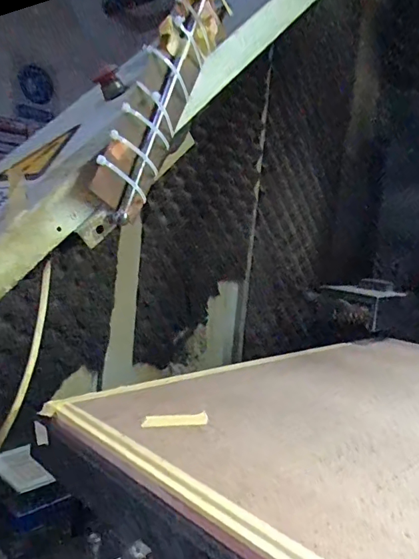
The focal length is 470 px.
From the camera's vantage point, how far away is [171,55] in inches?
17.86

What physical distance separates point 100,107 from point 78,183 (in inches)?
8.45

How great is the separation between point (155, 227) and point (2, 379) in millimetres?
319

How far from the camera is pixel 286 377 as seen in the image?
21.53 inches

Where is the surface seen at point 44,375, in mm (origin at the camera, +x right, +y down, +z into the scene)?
(-251, 146, 715)

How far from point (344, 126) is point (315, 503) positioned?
0.98m

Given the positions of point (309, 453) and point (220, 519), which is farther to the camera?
point (309, 453)

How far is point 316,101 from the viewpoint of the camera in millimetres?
1018

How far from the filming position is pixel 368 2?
987 millimetres

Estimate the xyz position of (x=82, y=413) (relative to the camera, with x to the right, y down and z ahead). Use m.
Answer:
(-0.104, 0.111, 0.389)

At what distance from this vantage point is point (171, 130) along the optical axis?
472 millimetres

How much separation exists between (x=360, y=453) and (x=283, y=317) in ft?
2.34

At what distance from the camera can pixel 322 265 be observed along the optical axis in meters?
1.14

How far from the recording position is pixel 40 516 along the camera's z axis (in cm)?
55.7

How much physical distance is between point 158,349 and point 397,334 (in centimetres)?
43.1

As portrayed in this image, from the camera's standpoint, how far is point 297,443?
0.36 m

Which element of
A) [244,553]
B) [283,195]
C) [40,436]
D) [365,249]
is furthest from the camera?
[365,249]

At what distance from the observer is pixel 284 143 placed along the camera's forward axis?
983 mm

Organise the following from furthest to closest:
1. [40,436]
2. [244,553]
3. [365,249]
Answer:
[365,249]
[40,436]
[244,553]

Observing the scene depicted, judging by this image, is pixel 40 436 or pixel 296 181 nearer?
pixel 40 436

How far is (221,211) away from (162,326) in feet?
0.78

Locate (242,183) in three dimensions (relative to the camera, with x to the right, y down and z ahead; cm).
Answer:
(6.2, -18.4, 89.4)

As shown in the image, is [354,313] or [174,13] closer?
[174,13]
